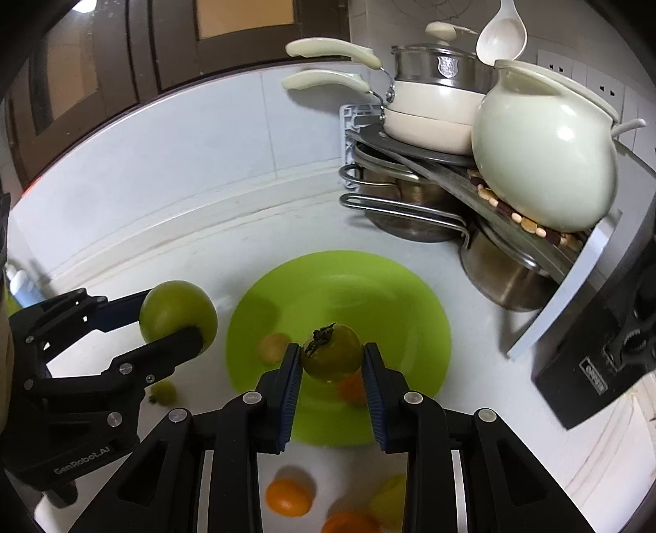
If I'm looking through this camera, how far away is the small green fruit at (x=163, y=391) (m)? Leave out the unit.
0.190
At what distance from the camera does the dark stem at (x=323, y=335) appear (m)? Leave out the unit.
0.108
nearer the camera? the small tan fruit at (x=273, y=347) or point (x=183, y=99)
small tan fruit at (x=273, y=347)
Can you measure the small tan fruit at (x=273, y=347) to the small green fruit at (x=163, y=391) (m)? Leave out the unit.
0.125
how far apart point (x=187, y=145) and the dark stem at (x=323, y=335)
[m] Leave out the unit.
0.389
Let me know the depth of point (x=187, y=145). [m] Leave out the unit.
0.313
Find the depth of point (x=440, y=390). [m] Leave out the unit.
0.204
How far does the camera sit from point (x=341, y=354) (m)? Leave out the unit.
0.105
